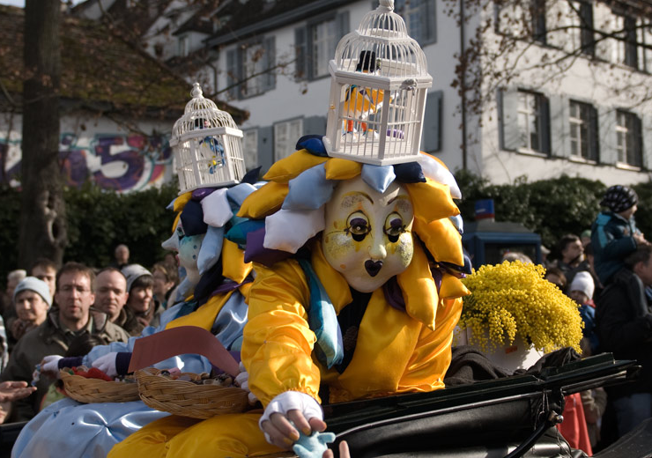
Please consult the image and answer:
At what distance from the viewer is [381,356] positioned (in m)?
2.86

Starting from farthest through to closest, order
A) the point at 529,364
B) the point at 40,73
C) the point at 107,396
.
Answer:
the point at 40,73 → the point at 529,364 → the point at 107,396

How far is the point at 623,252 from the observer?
6431mm

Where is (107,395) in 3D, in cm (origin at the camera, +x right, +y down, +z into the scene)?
(-97, 74, 351)

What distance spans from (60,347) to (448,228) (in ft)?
10.4

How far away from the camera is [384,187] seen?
277 cm

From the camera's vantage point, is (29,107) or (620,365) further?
(29,107)

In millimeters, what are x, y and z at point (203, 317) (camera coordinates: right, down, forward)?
(-628, 456, 4086)

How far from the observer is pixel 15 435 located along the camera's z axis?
3770 millimetres

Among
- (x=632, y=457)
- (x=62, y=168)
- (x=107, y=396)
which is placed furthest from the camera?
(x=62, y=168)

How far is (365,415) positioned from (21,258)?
8.05m

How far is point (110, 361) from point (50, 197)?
21.1 feet

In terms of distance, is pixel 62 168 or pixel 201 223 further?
pixel 62 168

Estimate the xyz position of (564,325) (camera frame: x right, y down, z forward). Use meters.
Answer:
(1.22, 0.49, 4.07)

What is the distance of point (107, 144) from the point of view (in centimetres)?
1754

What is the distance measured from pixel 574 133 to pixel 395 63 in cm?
1876

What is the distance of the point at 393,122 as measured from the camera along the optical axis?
2.90 metres

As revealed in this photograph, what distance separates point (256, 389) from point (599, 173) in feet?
65.2

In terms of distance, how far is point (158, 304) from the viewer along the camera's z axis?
7.87 meters

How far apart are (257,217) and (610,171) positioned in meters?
19.7

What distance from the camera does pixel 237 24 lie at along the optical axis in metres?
25.1

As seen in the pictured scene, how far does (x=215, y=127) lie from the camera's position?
4.97 metres

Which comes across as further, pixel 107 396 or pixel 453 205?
pixel 107 396
